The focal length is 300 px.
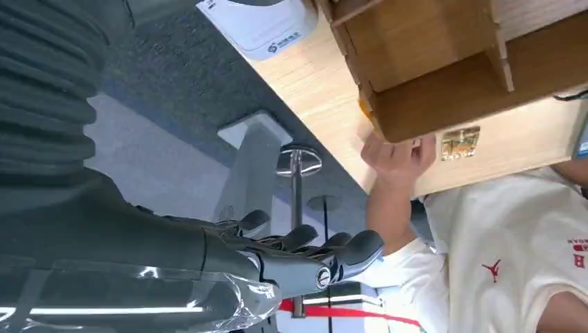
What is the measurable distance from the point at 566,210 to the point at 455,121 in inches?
26.44

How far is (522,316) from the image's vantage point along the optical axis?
0.605 m

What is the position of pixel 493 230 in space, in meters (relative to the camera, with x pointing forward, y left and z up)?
(0.727, -0.486, -0.152)

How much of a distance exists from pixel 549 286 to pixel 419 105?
2.010 feet

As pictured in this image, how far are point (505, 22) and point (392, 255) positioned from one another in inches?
22.26

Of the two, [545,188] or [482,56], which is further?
[545,188]

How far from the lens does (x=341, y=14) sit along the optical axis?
0.217m

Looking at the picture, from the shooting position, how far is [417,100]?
270mm

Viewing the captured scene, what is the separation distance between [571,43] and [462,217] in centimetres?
62.9

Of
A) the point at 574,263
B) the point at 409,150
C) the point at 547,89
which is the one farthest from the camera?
the point at 574,263

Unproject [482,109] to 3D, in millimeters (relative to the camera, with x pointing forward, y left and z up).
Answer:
(232, -147, 46)

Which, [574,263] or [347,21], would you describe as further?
[574,263]

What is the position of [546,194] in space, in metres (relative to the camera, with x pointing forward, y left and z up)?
(0.717, -0.609, -0.063)

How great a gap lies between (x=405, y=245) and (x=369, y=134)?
13.65 inches

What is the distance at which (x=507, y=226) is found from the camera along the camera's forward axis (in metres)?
0.717

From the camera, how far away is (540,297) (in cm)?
60.4

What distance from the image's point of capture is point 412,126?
260 millimetres

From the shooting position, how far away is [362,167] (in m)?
0.553

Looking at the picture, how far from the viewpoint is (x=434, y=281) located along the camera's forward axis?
715 mm

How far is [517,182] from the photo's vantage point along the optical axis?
2.417ft

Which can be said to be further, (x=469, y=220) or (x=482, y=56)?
(x=469, y=220)

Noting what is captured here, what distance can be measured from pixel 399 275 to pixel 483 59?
0.591m

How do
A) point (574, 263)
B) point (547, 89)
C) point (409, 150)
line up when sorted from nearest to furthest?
point (547, 89) → point (409, 150) → point (574, 263)
